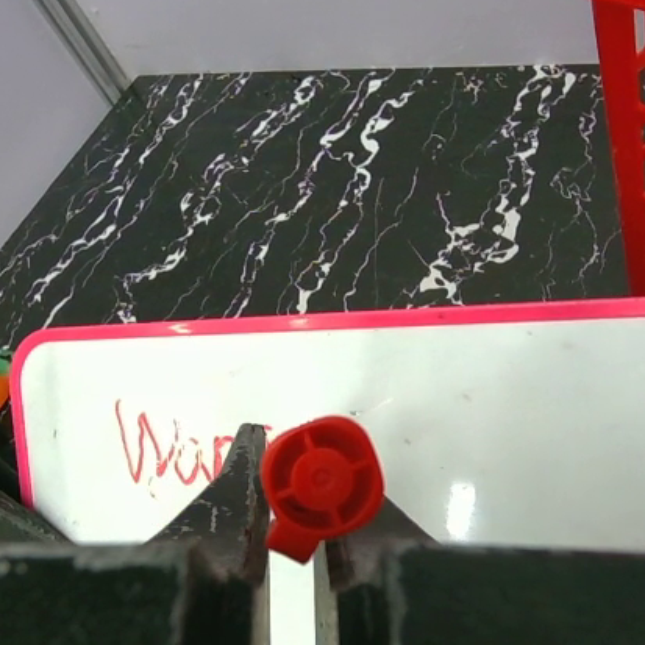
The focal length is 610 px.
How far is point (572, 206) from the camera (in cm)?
43.3
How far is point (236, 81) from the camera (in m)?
0.680
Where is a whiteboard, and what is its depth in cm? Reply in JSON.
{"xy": [631, 424], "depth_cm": 18.0}
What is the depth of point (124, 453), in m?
0.256
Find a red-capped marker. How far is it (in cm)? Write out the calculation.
Location: (322, 473)
Opposite edges: (266, 493), (383, 483)
Apparent span = sqrt((383 - 266)^2 + (493 - 483)^2) = 117 px
Actual span: about 1.5 cm
Depth = focal length * actual span / apparent span = 610 * 1.5 / 117 = 7.8 cm
